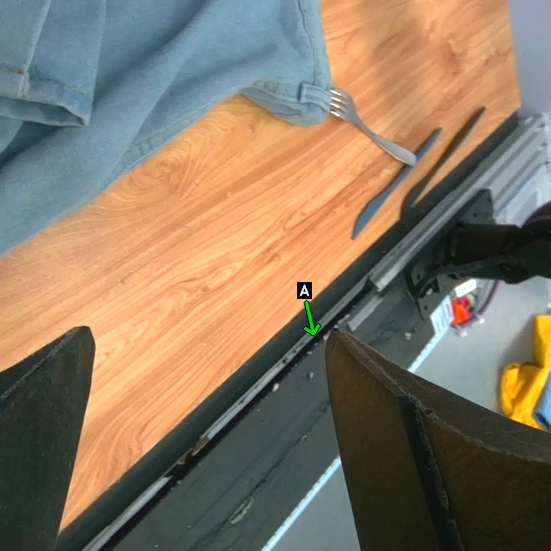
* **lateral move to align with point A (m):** right 0.09
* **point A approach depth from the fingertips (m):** 0.17
